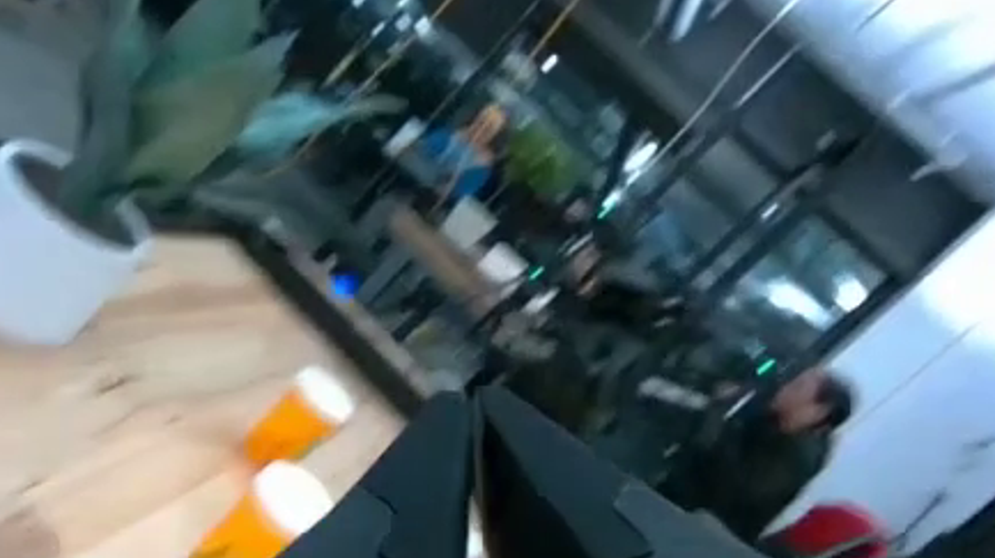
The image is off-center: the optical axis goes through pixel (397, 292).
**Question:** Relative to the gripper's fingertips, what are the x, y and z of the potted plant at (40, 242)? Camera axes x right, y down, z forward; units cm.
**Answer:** [-19.8, -4.5, 28.0]

